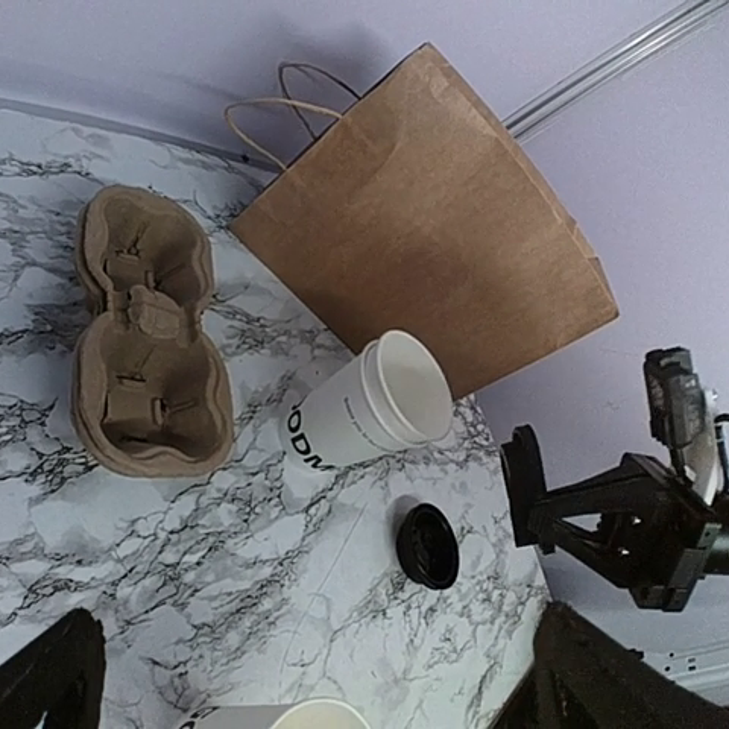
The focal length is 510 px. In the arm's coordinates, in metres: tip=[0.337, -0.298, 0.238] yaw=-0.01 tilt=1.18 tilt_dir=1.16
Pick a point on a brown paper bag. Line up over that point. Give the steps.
Brown paper bag: at (416, 224)
Going straight down, the gripper lands at: (37, 638)
Gap right in the image ≈ 0.196 m
Gap up in the image ≈ 0.352 m
Image right, in the arm's axes = (cos(yaw), sin(yaw)) = (cos(-0.01), sin(-0.01)) = (1.000, -0.010)
Image up, in the arm's axes = (-sin(yaw), cos(yaw)) = (0.010, 1.000)
Move = gap right × image right + gap up × image up = 0.196 × (1.000, -0.010) + 0.352 × (0.010, 1.000) = (0.200, 0.350) m
Target = tip + move = (0.337, -0.298) + (0.200, 0.350) = (0.537, 0.052) m
Distance to move = √(0.200² + 0.350²) = 0.403 m
Lined up to begin with (within 0.02 m)? 0.403 ≥ 0.02, so no
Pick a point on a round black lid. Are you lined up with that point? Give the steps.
Round black lid: at (427, 545)
Going straight down, the gripper lands at: (37, 638)
Gap right in the image ≈ 0.358 m
Gap up in the image ≈ 0.122 m
Image right, in the arm's axes = (cos(yaw), sin(yaw)) = (cos(-0.01), sin(-0.01)) = (1.000, -0.010)
Image up, in the arm's axes = (-sin(yaw), cos(yaw)) = (0.010, 1.000)
Move = gap right × image right + gap up × image up = 0.358 × (1.000, -0.010) + 0.122 × (0.010, 1.000) = (0.359, 0.118) m
Target = tip + move = (0.337, -0.298) + (0.359, 0.118) = (0.696, -0.180) m
Distance to move = √(0.359² + 0.118²) = 0.378 m
Lined up (within 0.02 m)? 0.378 ≥ 0.02, so no
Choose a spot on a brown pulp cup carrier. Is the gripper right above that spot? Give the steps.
Brown pulp cup carrier: at (149, 403)
Going straight down, the gripper lands at: (37, 638)
Gap right in the image ≈ 0.044 m
Gap up in the image ≈ 0.166 m
Image right, in the arm's axes = (cos(yaw), sin(yaw)) = (cos(-0.01), sin(-0.01)) = (1.000, -0.010)
Image up, in the arm's axes = (-sin(yaw), cos(yaw)) = (0.010, 1.000)
Move = gap right × image right + gap up × image up = 0.044 × (1.000, -0.010) + 0.166 × (0.010, 1.000) = (0.046, 0.166) m
Target = tip + move = (0.337, -0.298) + (0.046, 0.166) = (0.383, -0.132) m
Distance to move = √(0.046² + 0.166²) = 0.172 m
Lined up (within 0.02 m)? 0.172 ≥ 0.02, so no
